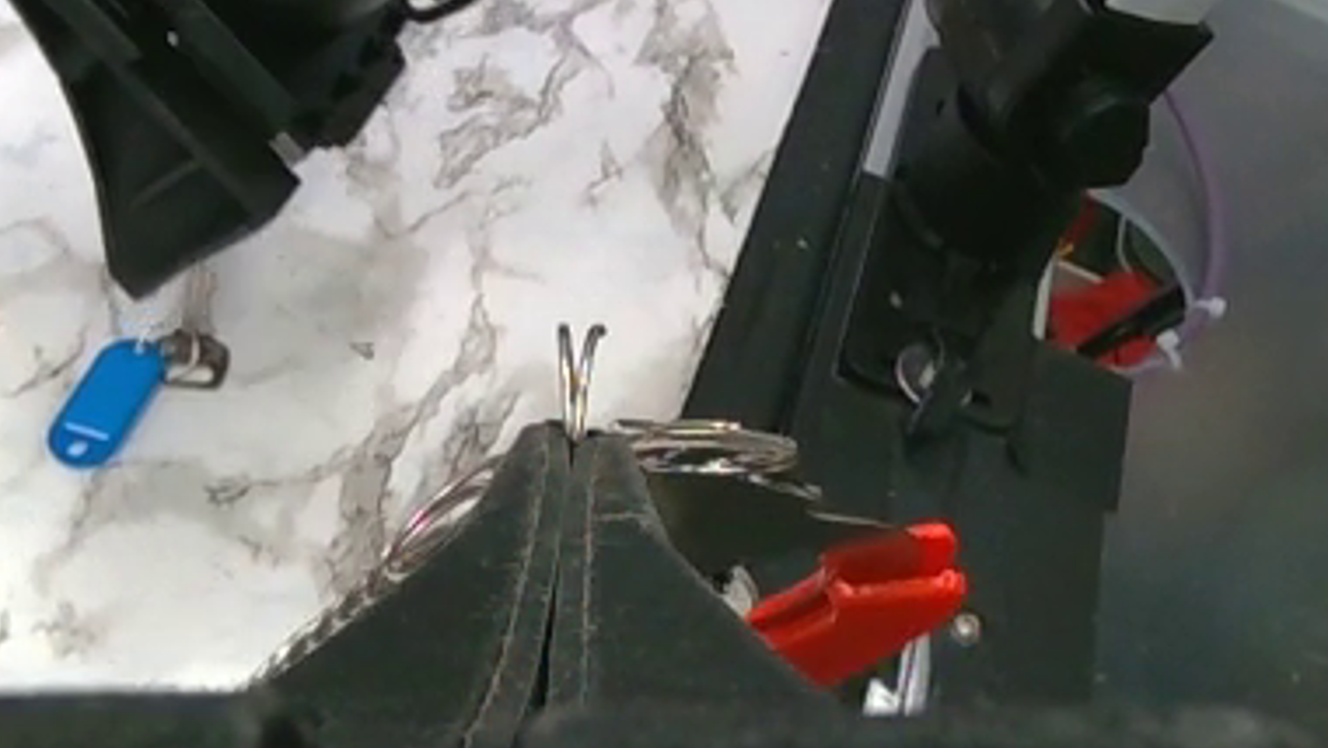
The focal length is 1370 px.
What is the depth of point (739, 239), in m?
0.54
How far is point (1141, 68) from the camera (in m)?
0.45
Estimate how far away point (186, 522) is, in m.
0.41
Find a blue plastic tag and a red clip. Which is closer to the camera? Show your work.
Blue plastic tag: at (124, 375), depth ≈ 43.0 cm
Red clip: at (885, 588), depth ≈ 19.9 cm
Compare the depths: 19.9 < 43.0
Closer to the camera: red clip
